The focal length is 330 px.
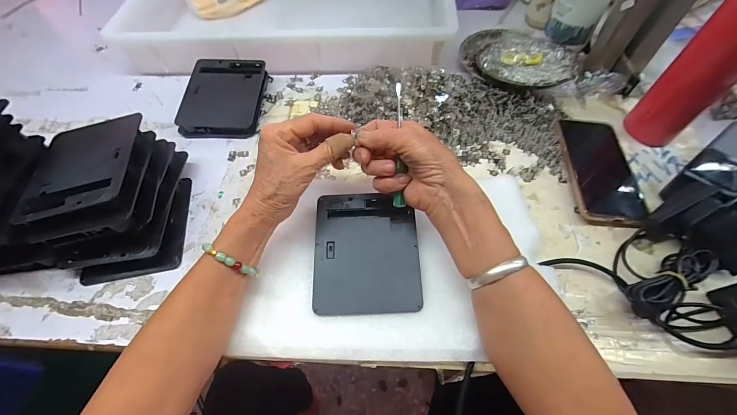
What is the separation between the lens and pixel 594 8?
1.598 feet

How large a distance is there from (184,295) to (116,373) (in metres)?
0.07

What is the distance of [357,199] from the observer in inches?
15.03

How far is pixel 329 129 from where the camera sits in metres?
0.33

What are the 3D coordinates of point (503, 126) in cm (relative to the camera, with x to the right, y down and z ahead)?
(18.9, -11.4, 46.0)

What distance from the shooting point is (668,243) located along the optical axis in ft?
1.18

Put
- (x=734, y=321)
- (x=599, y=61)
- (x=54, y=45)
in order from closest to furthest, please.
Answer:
(x=734, y=321) < (x=599, y=61) < (x=54, y=45)

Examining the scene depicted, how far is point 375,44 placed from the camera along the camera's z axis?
51.1 cm

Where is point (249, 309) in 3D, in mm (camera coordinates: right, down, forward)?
(-121, 104, 336)

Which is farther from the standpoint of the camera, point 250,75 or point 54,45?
point 54,45

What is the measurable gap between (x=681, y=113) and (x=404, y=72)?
0.36 m

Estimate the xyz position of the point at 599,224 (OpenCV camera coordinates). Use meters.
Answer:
(0.271, 0.020, 0.386)

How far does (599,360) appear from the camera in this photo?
0.26m

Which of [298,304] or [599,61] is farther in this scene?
[599,61]

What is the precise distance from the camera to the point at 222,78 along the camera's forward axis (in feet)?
1.66

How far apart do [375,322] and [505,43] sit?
0.47m

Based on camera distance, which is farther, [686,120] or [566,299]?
[686,120]

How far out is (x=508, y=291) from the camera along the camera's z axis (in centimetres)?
27.3

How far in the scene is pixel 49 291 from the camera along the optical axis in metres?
0.37

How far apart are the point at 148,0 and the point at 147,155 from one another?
0.41 metres

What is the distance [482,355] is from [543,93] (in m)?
0.39

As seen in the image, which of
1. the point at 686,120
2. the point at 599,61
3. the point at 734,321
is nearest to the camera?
the point at 734,321

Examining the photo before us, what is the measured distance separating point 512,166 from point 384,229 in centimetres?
19.5
